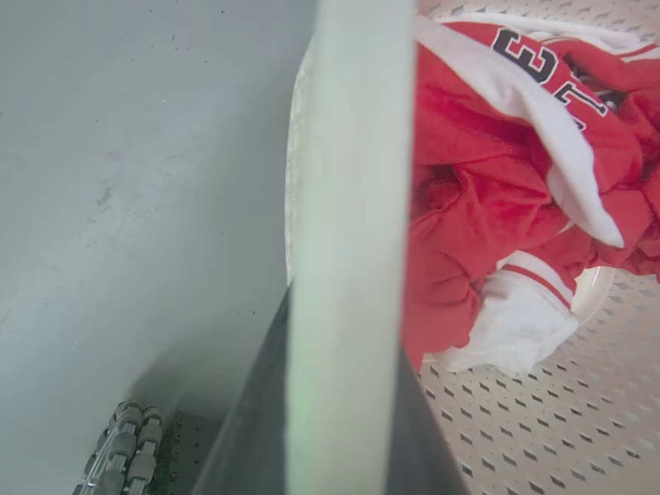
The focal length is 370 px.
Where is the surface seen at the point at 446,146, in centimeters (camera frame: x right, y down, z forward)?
(5.0, -4.3, 15.6)

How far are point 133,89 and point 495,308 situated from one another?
23.0 centimetres

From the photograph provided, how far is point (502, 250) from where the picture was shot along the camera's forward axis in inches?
6.40

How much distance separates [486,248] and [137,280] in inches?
7.94

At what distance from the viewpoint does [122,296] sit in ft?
0.758

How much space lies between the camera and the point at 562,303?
19.7 centimetres

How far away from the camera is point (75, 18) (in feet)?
0.632

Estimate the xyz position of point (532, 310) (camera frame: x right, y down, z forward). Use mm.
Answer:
(107, 34, 192)

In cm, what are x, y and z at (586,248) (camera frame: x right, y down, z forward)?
(13.2, 0.1, 18.4)

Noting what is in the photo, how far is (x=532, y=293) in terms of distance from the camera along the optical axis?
0.620 ft

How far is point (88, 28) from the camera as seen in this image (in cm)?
19.5

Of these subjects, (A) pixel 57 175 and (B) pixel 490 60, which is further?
(A) pixel 57 175

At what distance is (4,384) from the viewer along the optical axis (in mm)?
230

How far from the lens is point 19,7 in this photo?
0.185 metres

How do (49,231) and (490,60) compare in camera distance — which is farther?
(49,231)

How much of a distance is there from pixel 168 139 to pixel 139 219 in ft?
0.167

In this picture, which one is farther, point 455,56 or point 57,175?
point 57,175

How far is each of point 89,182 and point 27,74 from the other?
63 millimetres

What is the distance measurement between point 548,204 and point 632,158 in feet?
0.152

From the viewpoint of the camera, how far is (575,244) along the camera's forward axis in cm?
18.4

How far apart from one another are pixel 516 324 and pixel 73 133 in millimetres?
262
